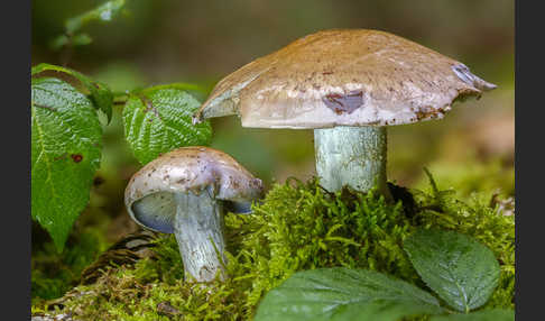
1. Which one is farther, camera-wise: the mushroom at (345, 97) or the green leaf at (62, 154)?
the green leaf
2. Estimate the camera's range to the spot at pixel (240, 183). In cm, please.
24.1 centimeters
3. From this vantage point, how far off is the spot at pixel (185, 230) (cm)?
25.2 centimeters
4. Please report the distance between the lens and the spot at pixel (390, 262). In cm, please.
22.4 centimeters
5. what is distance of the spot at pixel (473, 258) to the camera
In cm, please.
20.2 centimeters
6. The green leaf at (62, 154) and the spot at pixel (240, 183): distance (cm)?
6.5 centimeters
